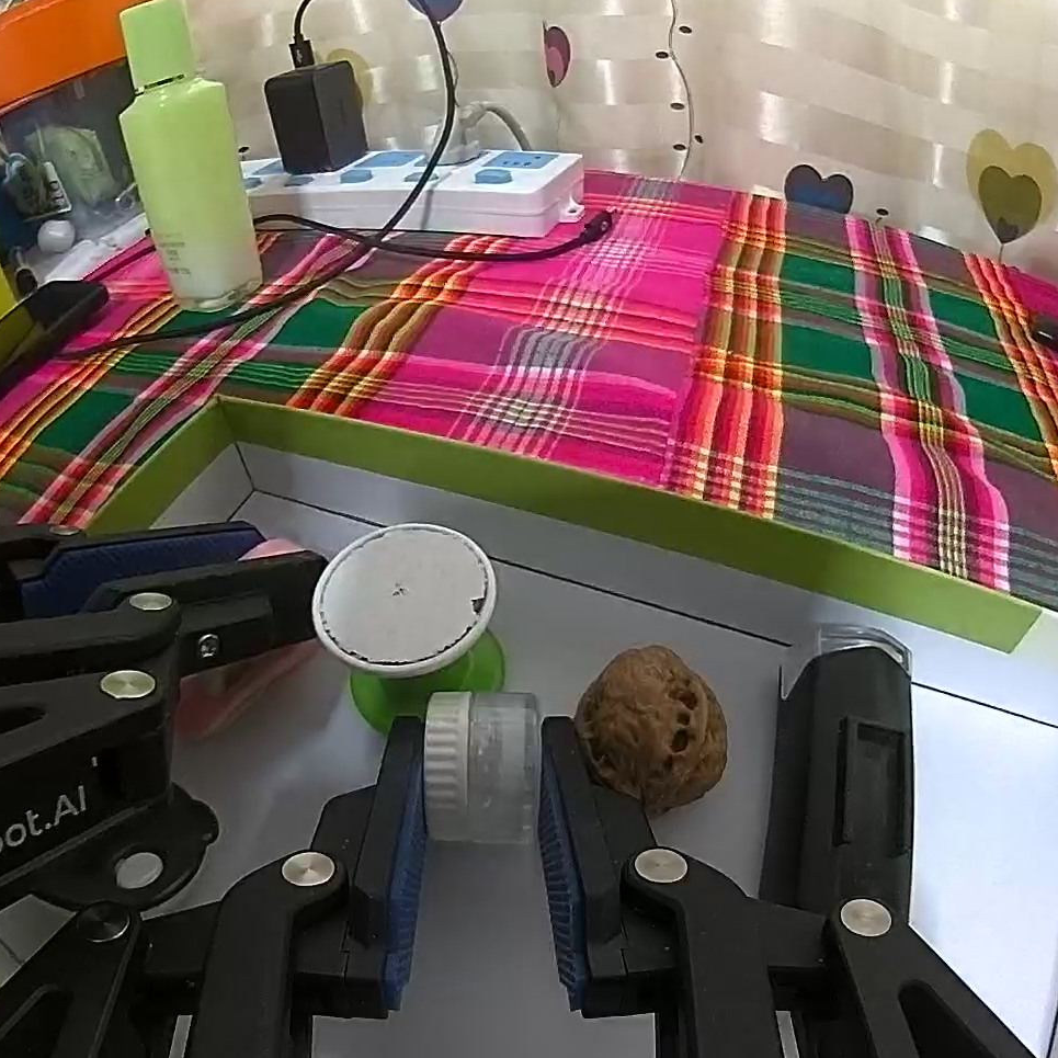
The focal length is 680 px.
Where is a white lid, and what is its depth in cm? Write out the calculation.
Location: (409, 598)
Opposite edges: (313, 600), (495, 600)
Size in the image = 495 - 313 = 182 px
Actual size ≈ 3.3 cm
Distance from the camera = focal length * actual size / size in the image = 680 * 3.3 / 182 = 12.3 cm
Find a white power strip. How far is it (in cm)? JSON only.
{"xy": [507, 192], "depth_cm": 28.2}
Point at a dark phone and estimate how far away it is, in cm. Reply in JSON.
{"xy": [68, 306], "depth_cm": 28.5}
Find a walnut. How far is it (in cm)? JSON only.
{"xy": [652, 726], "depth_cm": 10.6}
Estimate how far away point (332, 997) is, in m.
0.063
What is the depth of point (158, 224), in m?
0.250
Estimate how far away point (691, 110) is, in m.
0.333
